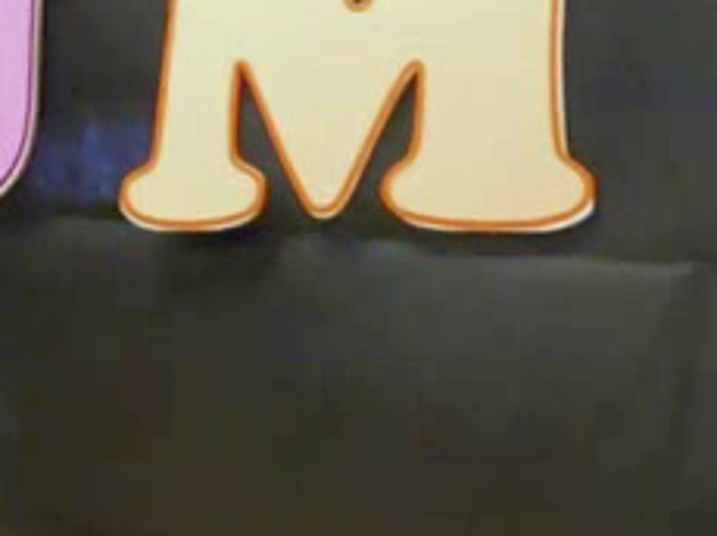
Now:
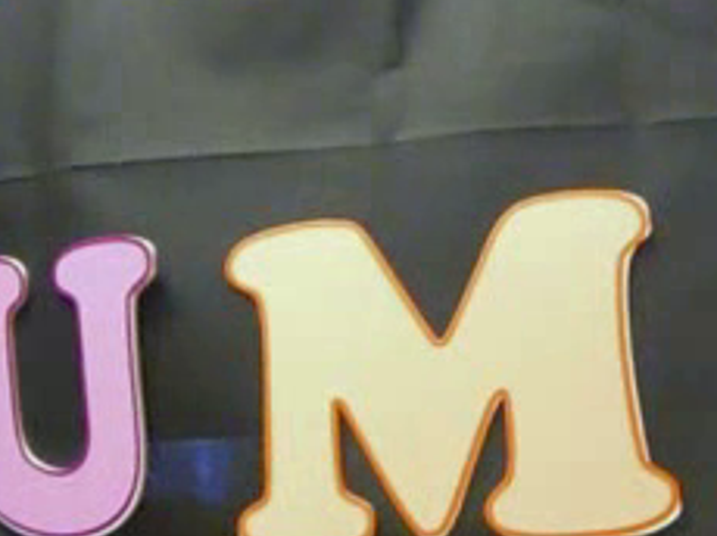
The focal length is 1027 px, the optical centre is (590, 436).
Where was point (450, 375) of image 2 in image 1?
[364, 42]
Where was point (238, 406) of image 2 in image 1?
[138, 71]
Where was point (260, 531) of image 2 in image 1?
[143, 198]
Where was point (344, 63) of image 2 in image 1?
out of view
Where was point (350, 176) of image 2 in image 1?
out of view
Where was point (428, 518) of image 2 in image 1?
[321, 192]
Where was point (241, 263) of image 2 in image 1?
out of view
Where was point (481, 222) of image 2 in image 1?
out of view
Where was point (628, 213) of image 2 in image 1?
out of view
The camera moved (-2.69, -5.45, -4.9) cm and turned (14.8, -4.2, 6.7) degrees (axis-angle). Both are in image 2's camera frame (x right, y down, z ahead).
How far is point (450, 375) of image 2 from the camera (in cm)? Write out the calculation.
In image 1: (364, 42)
Lens distortion: too large to triangulate
Depth: about 79.1 cm
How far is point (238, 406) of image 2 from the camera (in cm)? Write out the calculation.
In image 1: (138, 71)
Lens distortion: too large to triangulate
Depth: about 82.2 cm
